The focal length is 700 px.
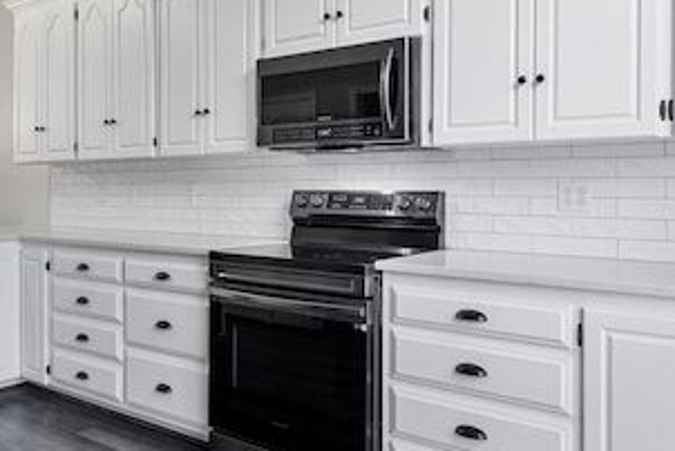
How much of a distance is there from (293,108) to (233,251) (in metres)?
0.66

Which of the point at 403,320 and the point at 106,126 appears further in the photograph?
the point at 106,126

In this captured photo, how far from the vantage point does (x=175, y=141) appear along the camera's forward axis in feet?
11.6

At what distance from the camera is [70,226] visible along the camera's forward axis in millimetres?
4513

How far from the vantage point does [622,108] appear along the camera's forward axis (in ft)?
7.70

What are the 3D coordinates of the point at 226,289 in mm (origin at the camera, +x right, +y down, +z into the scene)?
(-472, 266, 2927)

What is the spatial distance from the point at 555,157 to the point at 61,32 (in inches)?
114

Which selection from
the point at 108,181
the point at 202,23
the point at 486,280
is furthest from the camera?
the point at 108,181

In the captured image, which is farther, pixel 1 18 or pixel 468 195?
pixel 1 18

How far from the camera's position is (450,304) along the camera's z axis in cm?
244

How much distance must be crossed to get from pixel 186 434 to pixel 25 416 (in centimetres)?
96

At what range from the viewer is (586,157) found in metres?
2.73

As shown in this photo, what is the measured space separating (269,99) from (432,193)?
32.0 inches

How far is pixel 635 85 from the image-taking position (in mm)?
2323

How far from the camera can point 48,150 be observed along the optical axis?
4.13 m

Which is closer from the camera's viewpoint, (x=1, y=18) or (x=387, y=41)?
(x=387, y=41)

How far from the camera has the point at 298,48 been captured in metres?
3.03

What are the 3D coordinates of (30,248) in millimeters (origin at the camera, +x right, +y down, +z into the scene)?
(-1803, 138, 3927)

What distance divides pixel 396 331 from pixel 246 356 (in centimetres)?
69

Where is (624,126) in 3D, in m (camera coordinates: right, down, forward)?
(0.88, -0.32, 2.35)

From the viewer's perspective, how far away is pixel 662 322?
2101 mm

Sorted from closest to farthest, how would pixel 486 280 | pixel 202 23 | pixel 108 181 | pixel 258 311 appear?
pixel 486 280 < pixel 258 311 < pixel 202 23 < pixel 108 181

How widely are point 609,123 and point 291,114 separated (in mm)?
1243
